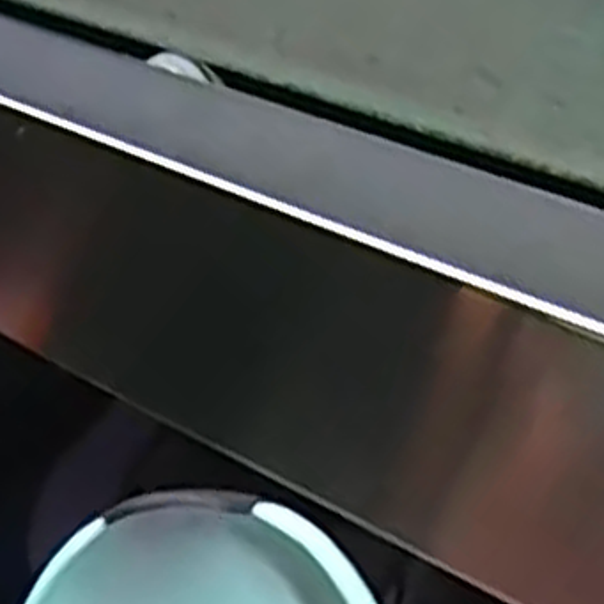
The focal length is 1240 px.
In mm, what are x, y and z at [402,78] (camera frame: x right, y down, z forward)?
(29, -64, 360)

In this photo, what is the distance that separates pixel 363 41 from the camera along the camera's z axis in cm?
37.6

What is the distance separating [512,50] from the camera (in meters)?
0.371

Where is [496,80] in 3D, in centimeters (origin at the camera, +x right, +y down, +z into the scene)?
(5.4, -6.2, 35.5)

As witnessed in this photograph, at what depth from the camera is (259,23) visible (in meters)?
0.382

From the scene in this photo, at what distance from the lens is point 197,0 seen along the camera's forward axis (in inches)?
15.56

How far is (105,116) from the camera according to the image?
332 mm

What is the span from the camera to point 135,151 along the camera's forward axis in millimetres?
319

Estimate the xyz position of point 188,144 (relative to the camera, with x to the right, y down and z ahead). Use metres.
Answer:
(-0.030, -0.042, 0.325)

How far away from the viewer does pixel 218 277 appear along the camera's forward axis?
509 millimetres

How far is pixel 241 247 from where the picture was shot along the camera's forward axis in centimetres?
50.8

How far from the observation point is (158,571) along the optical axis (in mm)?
241
